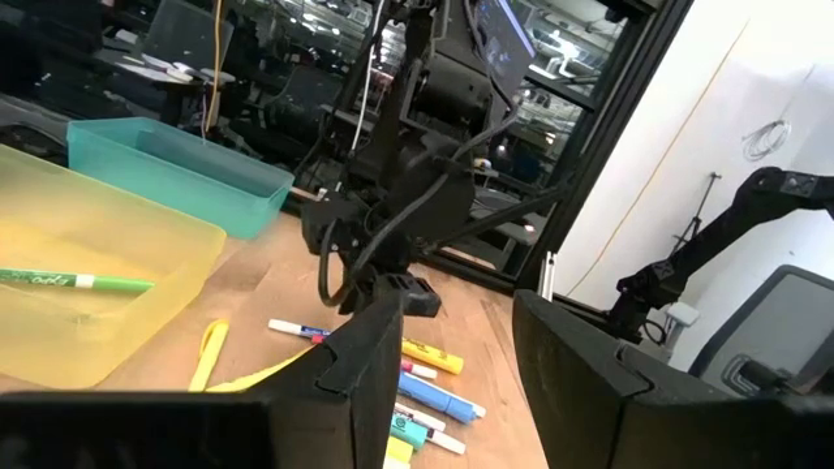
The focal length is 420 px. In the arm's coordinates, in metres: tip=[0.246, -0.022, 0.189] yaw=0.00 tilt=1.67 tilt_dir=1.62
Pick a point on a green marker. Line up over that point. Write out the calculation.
Green marker: at (72, 279)
Where the gripper would land: below the image
Error right in the image ≈ -0.247 m
Error up in the image ≈ 0.229 m
Image right, in the arm's axes = (cos(yaw), sin(yaw)) = (cos(0.00), sin(0.00)) = (1.000, 0.000)
Image up, in the arm's axes = (-sin(yaw), cos(yaw)) = (0.000, 1.000)
Move = error right · image right + error up · image up = -0.247 · (1.000, 0.000) + 0.229 · (0.000, 1.000) = (-0.247, 0.229) m
Target = tip + move = (0.246, -0.022) + (-0.247, 0.229) = (-0.001, 0.207) m
Length of the move = √((-0.247)² + 0.229²) = 0.337 m
Lined up already (within 0.02 m)? 0.337 ≥ 0.02, so no
